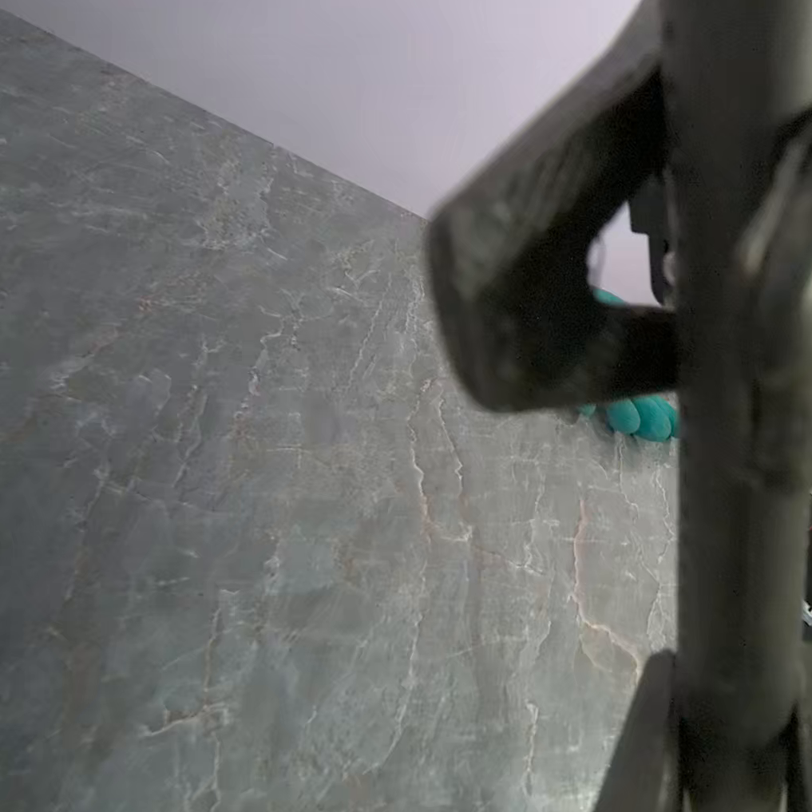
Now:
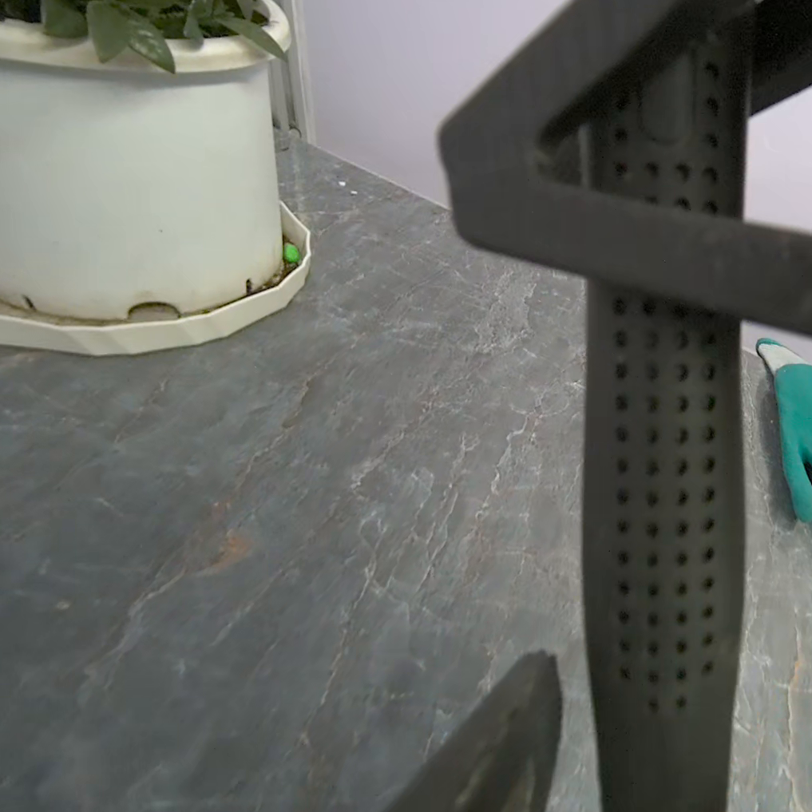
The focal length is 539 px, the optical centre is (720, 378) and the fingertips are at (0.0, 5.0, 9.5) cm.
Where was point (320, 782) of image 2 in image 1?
[84, 665]
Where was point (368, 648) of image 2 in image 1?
[119, 544]
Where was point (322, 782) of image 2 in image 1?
[87, 665]
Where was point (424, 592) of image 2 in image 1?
[181, 488]
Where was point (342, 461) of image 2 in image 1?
[29, 360]
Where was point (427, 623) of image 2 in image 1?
[192, 516]
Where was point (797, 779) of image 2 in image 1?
[582, 601]
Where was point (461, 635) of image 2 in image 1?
[236, 524]
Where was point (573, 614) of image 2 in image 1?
[363, 498]
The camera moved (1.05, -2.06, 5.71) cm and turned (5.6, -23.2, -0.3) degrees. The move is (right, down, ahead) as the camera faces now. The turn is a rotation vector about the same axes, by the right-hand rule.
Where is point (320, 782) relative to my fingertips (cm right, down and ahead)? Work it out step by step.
In image 1: (84, 665)
Lens distortion: small
Corrected for the turn = (84, 665) rotated by (-5.6, 23.2, 0.3) degrees = (434, 639)
Shift in y = 639 − 782 = -143 px
Pixels from centre = 639 − 378 = 261 px
Depth = (focal length × move down − pixels from centre × move ahead) / shift = (539 × (-2.06) − 261 × 5.71) / (-143) = (-1110.34 − 1490.31) / (-143) = -2600.65 / (-143) = 18.2 cm
Right of the camera ≈ -13.6 cm
Down from the camera ≈ 12.8 cm
Offset = (right, down, depth) − fingertips = (-13.6, 12.8, 18.2) − (0.0, 5.0, 9.5) = (-13.6, 7.8, 8.7) cm
Would closing now pinch that exact spot? no
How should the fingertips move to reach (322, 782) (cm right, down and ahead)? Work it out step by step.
In image 1: (87, 665)
Lens distortion: small
Corrected for the turn = (87, 665) rotated by (-5.6, 23.2, 0.3) degrees = (436, 639)
Shift in y = 639 − 782 = -143 px
Pixels from centre = 639 − 378 = 261 px
Depth = (focal length × move down − pixels from centre × move ahead) / shift = (539 × (-2.06) − 261 × 5.71) / (-143) = (-1110.34 − 1490.31) / (-143) = -2600.65 / (-143) = 18.2 cm
Right of the camera ≈ -13.5 cm
Down from the camera ≈ 12.8 cm
Offset = (right, down, depth) − fingertips = (-13.5, 12.8, 18.2) − (0.0, 5.0, 9.5) = (-13.5, 7.8, 8.7) cm
Would closing now pinch that exact spot? no
